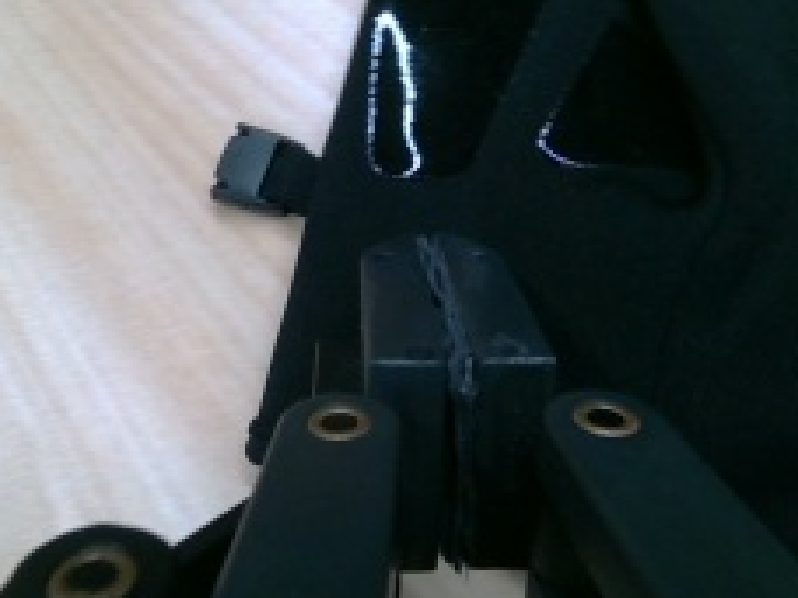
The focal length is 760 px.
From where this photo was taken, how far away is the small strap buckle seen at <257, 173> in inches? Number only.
4.9
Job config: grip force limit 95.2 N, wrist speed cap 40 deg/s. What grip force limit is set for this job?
95.2 N
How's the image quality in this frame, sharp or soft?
It's soft and a bit blurry, with little detail in the dark areas.
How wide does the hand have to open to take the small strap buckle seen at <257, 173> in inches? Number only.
0.5
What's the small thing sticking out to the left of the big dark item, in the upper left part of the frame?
It's a small black plastic clip or buckle on a short strap.
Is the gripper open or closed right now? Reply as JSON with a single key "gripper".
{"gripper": "closed"}
